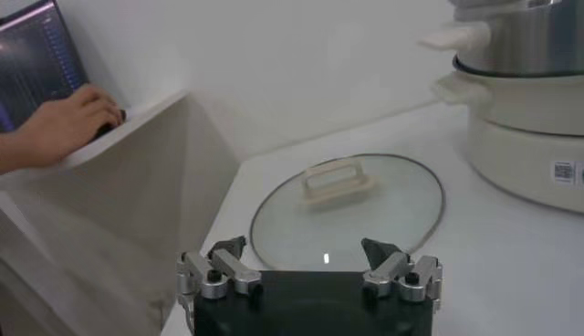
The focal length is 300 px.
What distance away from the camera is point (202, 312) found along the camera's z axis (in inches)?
5.17

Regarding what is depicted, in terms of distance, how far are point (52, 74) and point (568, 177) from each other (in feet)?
2.88

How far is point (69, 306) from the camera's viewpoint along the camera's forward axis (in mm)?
857

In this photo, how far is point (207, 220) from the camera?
83.4 cm

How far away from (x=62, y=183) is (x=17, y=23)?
1.302 ft

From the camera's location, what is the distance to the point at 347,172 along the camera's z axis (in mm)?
435

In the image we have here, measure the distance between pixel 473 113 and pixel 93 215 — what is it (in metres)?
0.95

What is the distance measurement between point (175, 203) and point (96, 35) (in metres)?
0.43

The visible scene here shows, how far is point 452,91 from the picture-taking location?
0.34 meters

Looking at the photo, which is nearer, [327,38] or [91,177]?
[327,38]

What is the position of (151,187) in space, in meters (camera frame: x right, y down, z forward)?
(-0.379, 0.048, 0.796)

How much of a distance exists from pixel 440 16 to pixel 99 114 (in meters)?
0.62

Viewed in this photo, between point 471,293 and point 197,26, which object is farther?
point 197,26

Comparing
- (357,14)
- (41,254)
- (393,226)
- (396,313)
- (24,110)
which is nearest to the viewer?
(396,313)

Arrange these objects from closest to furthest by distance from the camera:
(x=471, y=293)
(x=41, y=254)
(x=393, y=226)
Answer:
(x=471, y=293)
(x=393, y=226)
(x=41, y=254)

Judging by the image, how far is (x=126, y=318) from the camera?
1.07 m

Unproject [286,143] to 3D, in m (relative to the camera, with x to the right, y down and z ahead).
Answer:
(-0.015, -0.061, 0.712)

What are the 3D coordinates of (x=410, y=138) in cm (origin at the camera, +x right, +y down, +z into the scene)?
(21.3, -5.7, 54.7)

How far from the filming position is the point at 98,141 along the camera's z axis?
1.361ft

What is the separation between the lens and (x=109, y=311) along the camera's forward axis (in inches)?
39.81

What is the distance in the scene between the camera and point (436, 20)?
56.8 centimetres

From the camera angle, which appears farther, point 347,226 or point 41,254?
point 41,254

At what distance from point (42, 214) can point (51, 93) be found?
1.399ft
